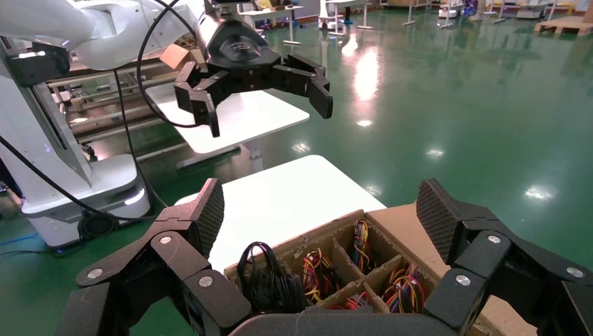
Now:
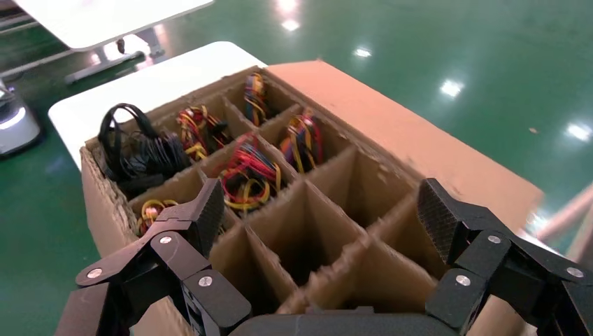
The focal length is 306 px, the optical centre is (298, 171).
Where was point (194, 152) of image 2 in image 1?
[311, 294]
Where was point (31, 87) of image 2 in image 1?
[150, 170]
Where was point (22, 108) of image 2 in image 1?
[143, 188]
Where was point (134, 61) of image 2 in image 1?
[231, 154]
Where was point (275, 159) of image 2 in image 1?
[381, 310]
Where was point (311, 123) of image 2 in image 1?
[416, 283]
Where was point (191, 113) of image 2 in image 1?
[311, 258]
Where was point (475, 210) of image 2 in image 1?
on the gripper
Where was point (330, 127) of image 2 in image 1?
[431, 284]
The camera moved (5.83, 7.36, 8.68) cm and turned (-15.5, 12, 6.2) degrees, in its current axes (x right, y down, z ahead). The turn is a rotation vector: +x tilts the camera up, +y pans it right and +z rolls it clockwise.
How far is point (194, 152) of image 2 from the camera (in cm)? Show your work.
Match in image 1: (311, 294)
Lens distortion: small
Corrected for the turn = (311, 294) rotated by (15.5, -12, -6.2) degrees = (256, 207)
Shift in x = 256 - 194 = 62 px
Pixels from centre = 256 - 298 = -42 px
Depth = (focal length × move right - pixels from centre × move ahead) / shift = (306 × 5.83 - (-42) × 8.68) / 62 = (1783.98 - (-364.56)) / 62 = 2148.54 / 62 = 34.7 cm
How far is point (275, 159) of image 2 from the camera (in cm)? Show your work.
Match in image 1: (381, 310)
Lens distortion: small
Corrected for the turn = (381, 310) rotated by (15.5, -12, -6.2) degrees = (320, 211)
Shift in y = 211 - 159 = 52 px
Pixels from centre = 211 - 171 = 40 px
Depth = (focal length × move down - pixels from centre × move ahead) / shift = (306 × 7.36 - 40 × 8.68) / 52 = (2252.16 - 347.2) / 52 = 1904.96 / 52 = 36.6 cm
